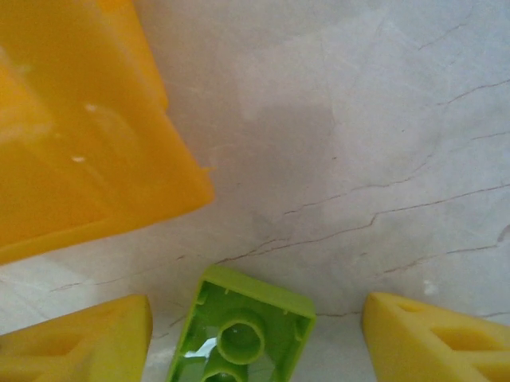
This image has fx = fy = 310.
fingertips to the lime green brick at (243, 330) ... 0.7cm
